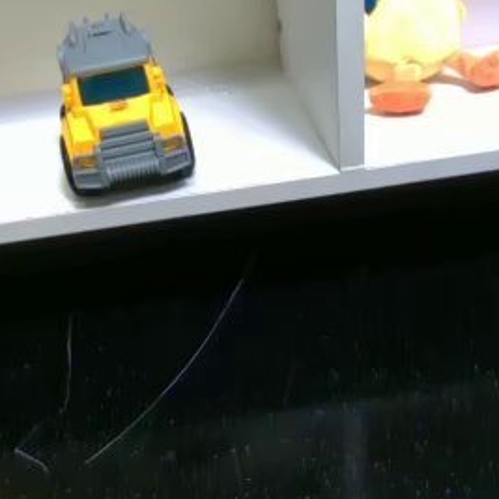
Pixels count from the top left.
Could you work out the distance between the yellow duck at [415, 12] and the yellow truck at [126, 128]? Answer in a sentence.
In the real scene, the yellow duck at [415, 12] and the yellow truck at [126, 128] are separated by 7.1 inches, point to point.
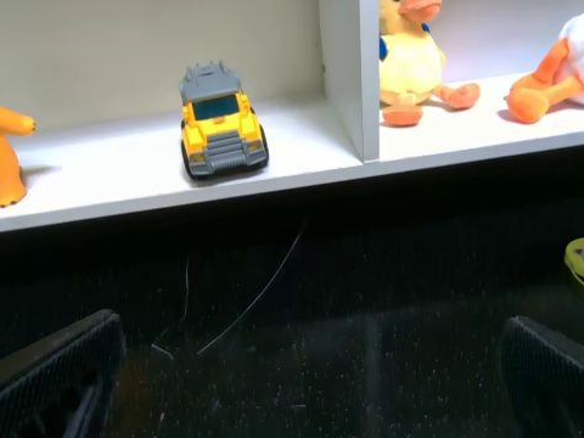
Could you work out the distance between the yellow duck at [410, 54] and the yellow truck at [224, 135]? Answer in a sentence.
In the real scene, the yellow duck at [410, 54] and the yellow truck at [224, 135] are separated by 7.1 inches, point to point.
